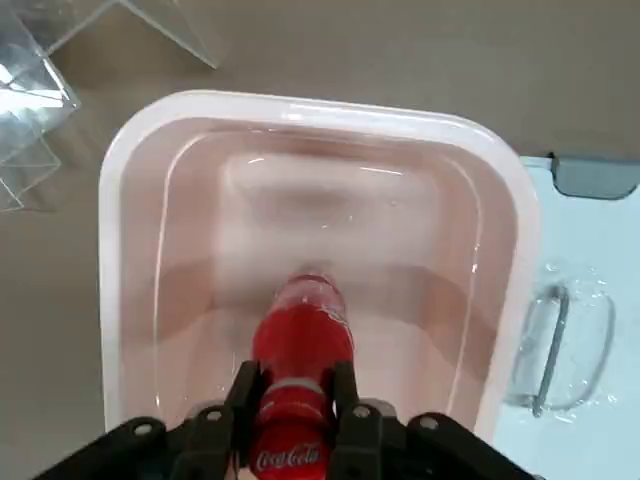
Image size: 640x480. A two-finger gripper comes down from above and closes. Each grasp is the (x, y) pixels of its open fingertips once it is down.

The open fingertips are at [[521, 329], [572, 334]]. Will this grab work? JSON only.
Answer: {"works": true}

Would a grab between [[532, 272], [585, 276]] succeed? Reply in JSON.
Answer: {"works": false, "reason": "misses"}

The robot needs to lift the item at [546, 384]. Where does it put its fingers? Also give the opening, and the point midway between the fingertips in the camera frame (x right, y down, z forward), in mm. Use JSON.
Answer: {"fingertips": [[511, 344], [571, 366]], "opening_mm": 57, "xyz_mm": [196, 102, 342]}

